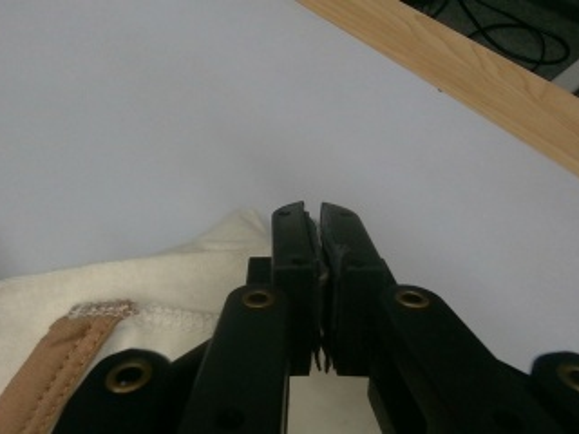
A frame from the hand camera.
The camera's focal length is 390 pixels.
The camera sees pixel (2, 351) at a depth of 17 cm.
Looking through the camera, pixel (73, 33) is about 30 cm away.
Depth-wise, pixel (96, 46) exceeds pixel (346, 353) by 21 cm.
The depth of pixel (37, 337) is 17 cm.
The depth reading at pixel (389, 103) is 26 cm.
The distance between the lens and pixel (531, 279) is 20 cm.
